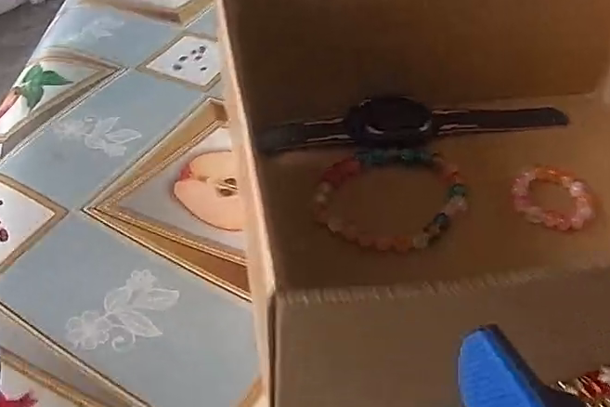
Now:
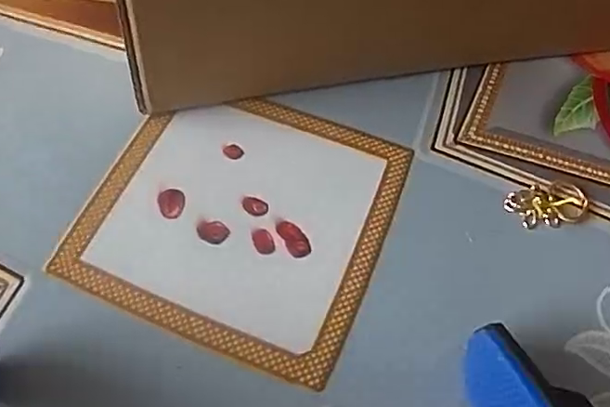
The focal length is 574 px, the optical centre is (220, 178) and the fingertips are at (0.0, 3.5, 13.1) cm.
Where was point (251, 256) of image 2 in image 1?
out of view
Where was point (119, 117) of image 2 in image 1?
[252, 349]
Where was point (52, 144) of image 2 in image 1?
[216, 363]
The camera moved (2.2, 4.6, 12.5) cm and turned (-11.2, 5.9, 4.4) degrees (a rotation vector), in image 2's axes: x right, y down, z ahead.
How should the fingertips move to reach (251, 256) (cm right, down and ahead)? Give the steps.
Match in image 1: out of view, so can't triangulate
Depth by eye ≈ 13.6 cm
Right of the camera = (x − centre x) × depth / focal length = (251 − 220) × 13.6 / 574 = 0.7 cm
Down from the camera = (y − centre y) × depth / focal length = (256 − 178) × 13.6 / 574 = 1.8 cm
From the fingertips = (right, down, depth) − fingertips = (0.7, 1.8, 13.6) − (0.0, 3.5, 13.1) = (0.7, -1.7, 0.5) cm
Between the fingers? maybe
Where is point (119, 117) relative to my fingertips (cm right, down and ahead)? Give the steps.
Match in image 1: (252, 349)
Lens distortion: too large to triangulate
Depth by eye ≈ 16.1 cm
Right of the camera = (x − centre x) × depth / focal length = (119 − 220) × 16.1 / 574 = -2.8 cm
Down from the camera = (y − centre y) × depth / focal length = (117 − 178) × 16.1 / 574 = -1.7 cm
From the fingertips = (right, down, depth) − fingertips = (-2.8, -1.7, 16.1) − (0.0, 3.5, 13.1) = (-2.8, -5.2, 3.0) cm
Between the fingers? no
